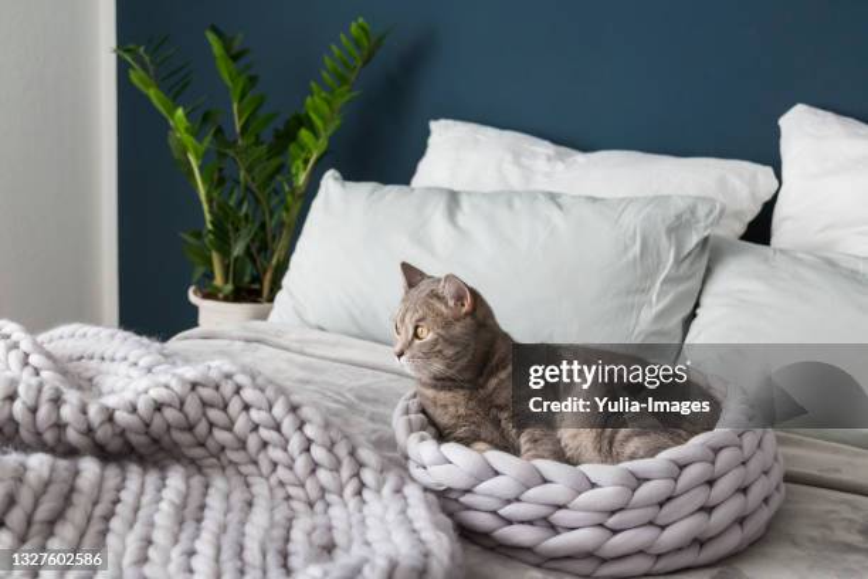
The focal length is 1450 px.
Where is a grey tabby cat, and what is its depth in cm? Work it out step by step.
Location: (485, 385)
Endpoints: (397, 317), (647, 456)
Apparent size = √((647 - 397)² + (456 - 317)²) = 286 px
Real size ≈ 36.3 cm
Depth = focal length × real size / apparent size = 1450 × 36.3 / 286 = 184.0 cm
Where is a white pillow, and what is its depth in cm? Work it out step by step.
Location: (499, 257)
Endpoints: (295, 253), (704, 266)
Apparent size = √((704 - 295)² + (266 - 253)²) = 409 px
Real size ≈ 64.0 cm
Depth = focal length × real size / apparent size = 1450 × 64.0 / 409 = 226.9 cm
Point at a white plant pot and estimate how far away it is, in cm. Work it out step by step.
Location: (226, 311)
Endpoints: (190, 302), (270, 312)
Apparent size = √((270 - 190)² + (312 - 302)²) = 81 px
Real size ≈ 16.5 cm
Depth = focal length × real size / apparent size = 1450 × 16.5 / 81 = 295.4 cm
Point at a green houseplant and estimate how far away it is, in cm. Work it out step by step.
Location: (246, 155)
Endpoints: (229, 302), (240, 36)
Apparent size = √((240 - 229)² + (302 - 36)²) = 266 px
Real size ≈ 55.9 cm
Depth = focal length × real size / apparent size = 1450 × 55.9 / 266 = 304.7 cm
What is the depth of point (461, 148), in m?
2.70
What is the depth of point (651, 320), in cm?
224.3
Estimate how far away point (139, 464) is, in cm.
173.4
